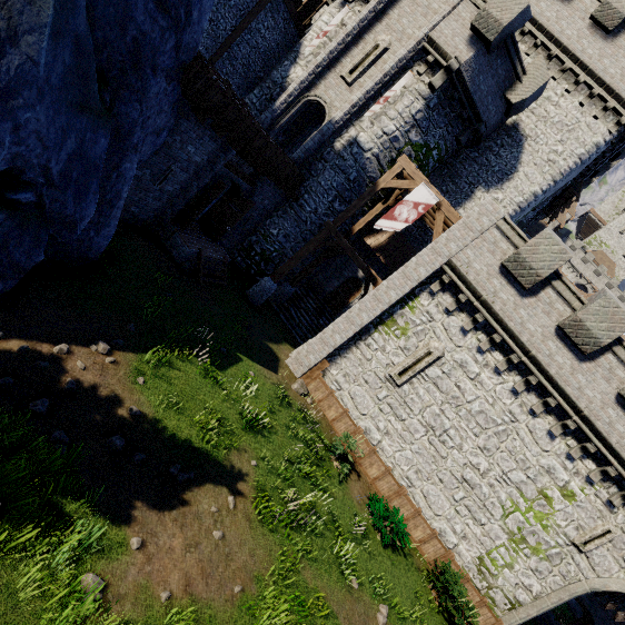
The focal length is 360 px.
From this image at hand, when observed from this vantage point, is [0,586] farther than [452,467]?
No

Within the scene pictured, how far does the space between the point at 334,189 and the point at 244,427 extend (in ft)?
43.0

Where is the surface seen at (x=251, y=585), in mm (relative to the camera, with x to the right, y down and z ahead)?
(-1284, 5806, 7576)

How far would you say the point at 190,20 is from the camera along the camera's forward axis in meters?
8.98

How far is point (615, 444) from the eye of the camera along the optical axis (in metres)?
12.4

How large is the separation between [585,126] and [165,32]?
2043cm

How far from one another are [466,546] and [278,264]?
52.0 ft

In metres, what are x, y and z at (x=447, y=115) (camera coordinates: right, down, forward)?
(6.71, -9.79, 17.56)

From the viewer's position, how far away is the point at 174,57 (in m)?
9.07

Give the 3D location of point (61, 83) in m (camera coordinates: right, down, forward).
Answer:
(-4.27, -3.90, 6.15)

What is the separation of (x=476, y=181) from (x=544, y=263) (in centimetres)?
911

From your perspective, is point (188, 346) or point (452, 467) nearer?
point (188, 346)

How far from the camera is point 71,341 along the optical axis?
7.83 metres

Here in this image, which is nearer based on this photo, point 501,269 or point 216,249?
point 501,269

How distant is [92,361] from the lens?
792cm

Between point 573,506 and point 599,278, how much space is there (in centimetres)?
6710

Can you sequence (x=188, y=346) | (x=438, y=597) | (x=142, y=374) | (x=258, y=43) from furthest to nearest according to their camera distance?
(x=258, y=43), (x=438, y=597), (x=188, y=346), (x=142, y=374)

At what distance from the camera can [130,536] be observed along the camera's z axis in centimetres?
633

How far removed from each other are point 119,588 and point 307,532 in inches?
220

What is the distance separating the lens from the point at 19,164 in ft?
19.8

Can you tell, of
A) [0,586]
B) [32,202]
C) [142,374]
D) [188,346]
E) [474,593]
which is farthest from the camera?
[474,593]

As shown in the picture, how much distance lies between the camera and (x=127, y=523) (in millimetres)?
6439

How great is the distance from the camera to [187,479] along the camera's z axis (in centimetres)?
800
